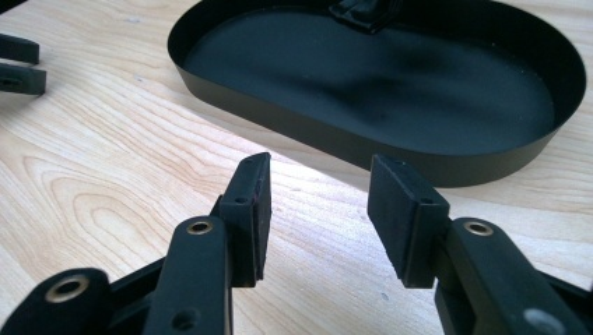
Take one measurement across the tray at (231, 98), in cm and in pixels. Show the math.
Real span ≈ 24.9 cm
Edge pixels: (192, 93), (583, 93)
Span in pixels = 583 - 192 = 391 px
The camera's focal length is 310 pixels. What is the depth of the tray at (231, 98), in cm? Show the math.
Depth = focal length * real span / span in pixels = 310 * 24.9 / 391 = 19.7 cm
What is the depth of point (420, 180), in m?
0.09
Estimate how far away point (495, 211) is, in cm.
15.8
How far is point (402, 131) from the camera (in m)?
0.19
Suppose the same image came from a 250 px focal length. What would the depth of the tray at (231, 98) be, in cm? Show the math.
Depth = focal length * real span / span in pixels = 250 * 24.9 / 391 = 15.9 cm
